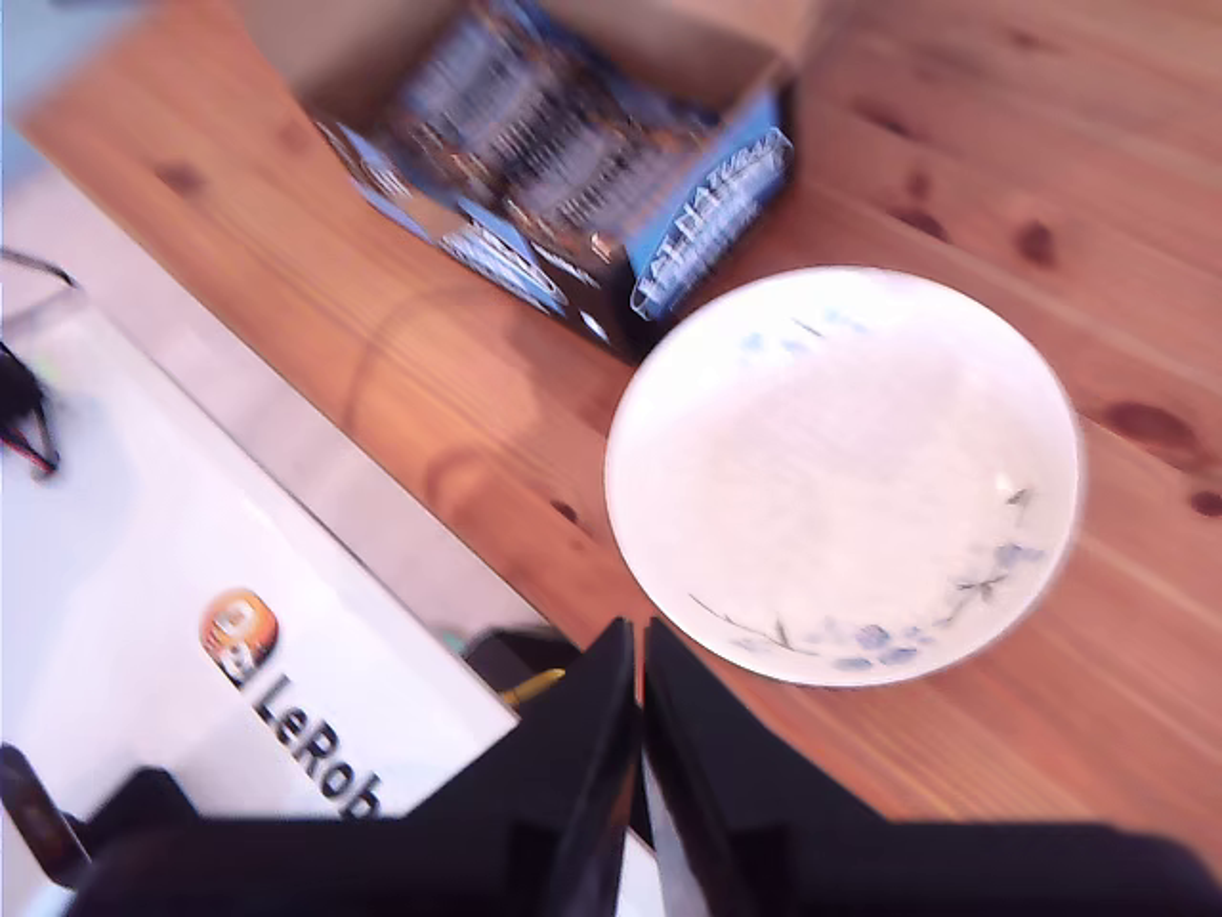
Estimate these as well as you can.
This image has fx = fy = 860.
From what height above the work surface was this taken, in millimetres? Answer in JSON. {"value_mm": 381}
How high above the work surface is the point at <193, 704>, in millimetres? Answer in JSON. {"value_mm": 18}
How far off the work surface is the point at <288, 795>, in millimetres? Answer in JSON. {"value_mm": 18}
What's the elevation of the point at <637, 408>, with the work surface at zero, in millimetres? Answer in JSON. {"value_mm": 36}
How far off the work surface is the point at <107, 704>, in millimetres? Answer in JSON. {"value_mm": 18}
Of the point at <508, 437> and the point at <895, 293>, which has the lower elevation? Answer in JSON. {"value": "point at <508, 437>"}
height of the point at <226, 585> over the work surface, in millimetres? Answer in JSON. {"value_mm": 17}
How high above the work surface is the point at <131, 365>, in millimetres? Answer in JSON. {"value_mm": 16}
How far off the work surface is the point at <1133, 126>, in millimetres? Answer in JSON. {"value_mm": 0}
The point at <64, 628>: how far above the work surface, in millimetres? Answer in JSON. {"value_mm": 18}
